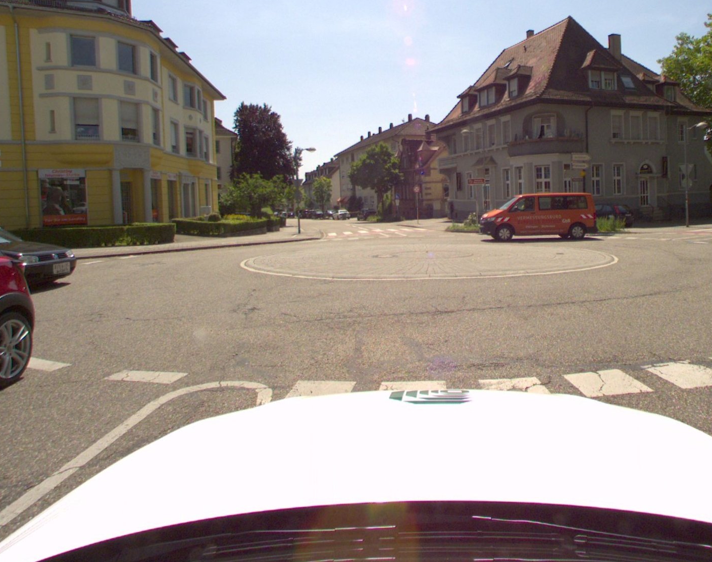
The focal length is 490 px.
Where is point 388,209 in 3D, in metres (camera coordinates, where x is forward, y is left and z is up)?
(62.72, -4.49, 9.15)

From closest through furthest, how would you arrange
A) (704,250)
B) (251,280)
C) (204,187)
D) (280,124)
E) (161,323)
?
(161,323) < (251,280) < (704,250) < (204,187) < (280,124)

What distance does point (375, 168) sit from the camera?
178 ft

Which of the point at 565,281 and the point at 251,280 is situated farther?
the point at 251,280

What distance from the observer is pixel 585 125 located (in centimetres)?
3051

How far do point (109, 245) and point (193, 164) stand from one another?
16.1 meters

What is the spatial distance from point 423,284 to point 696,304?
4.10 meters

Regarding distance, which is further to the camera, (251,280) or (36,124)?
(36,124)

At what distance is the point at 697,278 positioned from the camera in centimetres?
826

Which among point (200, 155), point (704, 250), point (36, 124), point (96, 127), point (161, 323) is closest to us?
point (161, 323)

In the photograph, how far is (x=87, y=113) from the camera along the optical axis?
25.1 metres

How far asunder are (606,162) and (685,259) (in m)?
23.8

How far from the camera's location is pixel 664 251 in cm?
1305

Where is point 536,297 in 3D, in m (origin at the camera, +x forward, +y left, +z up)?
(7.16, -2.72, -0.26)

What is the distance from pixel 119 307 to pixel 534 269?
24.1ft

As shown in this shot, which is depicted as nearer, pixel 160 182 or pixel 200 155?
pixel 160 182

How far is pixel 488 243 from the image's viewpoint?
1879 centimetres

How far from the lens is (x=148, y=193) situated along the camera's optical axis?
27.5m

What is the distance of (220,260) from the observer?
48.2 feet

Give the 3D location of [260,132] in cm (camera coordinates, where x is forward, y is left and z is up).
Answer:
(5482, 1034, 1646)

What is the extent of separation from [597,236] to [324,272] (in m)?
14.8

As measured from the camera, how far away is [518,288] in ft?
25.9

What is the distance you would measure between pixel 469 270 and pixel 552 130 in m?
25.8
